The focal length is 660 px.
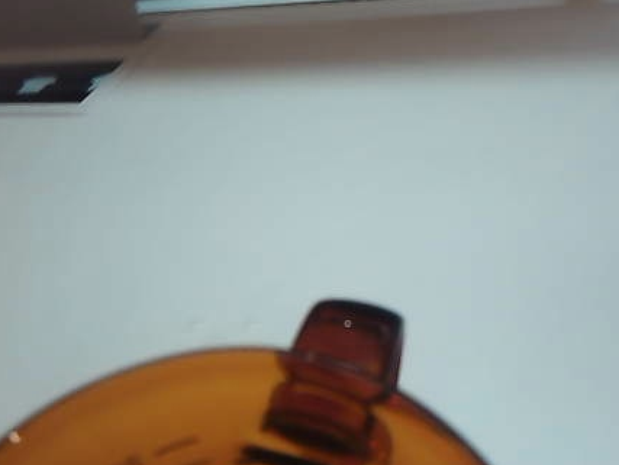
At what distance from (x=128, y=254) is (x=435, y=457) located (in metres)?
0.218

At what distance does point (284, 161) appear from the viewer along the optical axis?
360 millimetres

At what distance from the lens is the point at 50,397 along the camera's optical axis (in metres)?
0.266

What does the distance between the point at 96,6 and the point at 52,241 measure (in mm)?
252

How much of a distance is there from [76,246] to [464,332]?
7.98 inches

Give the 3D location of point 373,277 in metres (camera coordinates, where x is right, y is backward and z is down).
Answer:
(0.027, -0.277, 0.019)

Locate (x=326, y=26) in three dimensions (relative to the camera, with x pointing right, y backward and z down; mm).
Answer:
(13, -480, -146)

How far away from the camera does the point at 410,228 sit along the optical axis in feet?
0.970

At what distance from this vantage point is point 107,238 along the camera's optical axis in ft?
1.115

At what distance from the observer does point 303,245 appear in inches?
11.92

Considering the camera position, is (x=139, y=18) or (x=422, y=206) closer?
(x=422, y=206)

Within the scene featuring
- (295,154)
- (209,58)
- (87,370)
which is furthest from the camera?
(209,58)

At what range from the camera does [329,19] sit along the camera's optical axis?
1.603ft

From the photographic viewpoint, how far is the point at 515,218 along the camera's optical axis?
286 mm

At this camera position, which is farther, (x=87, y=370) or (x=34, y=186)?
(x=34, y=186)

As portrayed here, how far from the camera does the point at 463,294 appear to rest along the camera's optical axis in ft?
0.849

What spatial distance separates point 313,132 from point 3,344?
0.625 feet

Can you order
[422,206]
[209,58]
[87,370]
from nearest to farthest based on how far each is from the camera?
[87,370], [422,206], [209,58]

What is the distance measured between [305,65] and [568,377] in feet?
0.942

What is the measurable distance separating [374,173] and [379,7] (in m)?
0.202

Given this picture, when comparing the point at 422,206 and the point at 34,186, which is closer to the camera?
the point at 422,206

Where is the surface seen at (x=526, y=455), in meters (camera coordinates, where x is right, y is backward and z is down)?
(0.068, -0.201, 0.070)

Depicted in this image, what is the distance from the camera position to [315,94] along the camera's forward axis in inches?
16.10
